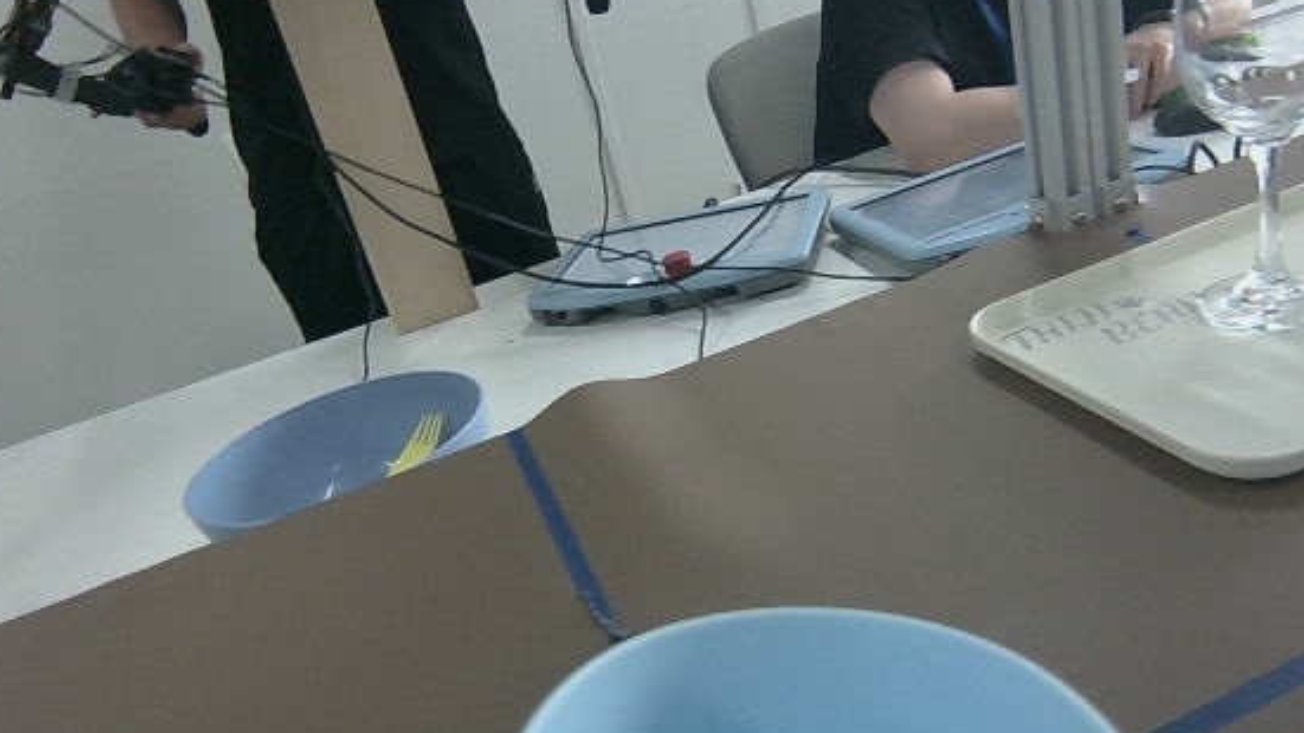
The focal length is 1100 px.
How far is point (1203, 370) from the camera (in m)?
0.522
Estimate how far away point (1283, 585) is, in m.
0.382
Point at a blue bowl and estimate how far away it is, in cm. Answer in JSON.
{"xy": [334, 443], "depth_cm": 78.5}
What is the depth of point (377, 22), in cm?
109.3
